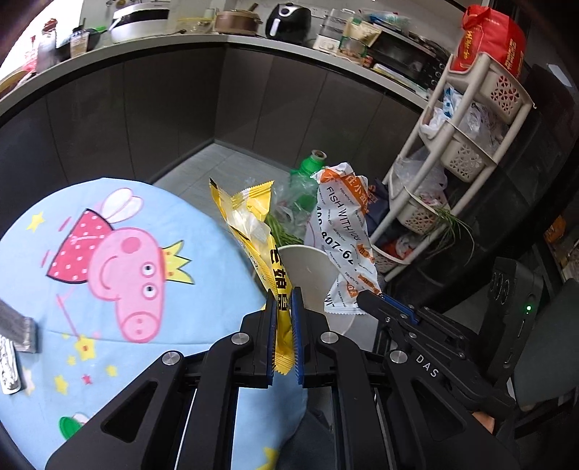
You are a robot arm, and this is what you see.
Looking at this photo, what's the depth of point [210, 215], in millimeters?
Approximately 1033 millimeters.
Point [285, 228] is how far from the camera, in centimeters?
Approximately 102.9 centimeters.
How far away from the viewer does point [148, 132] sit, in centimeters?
Approximately 81.9 centimeters.
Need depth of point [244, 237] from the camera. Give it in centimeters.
Approximately 12.4 centimeters.
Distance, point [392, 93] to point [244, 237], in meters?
Approximately 1.130 meters.
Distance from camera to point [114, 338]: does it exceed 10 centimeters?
Yep.
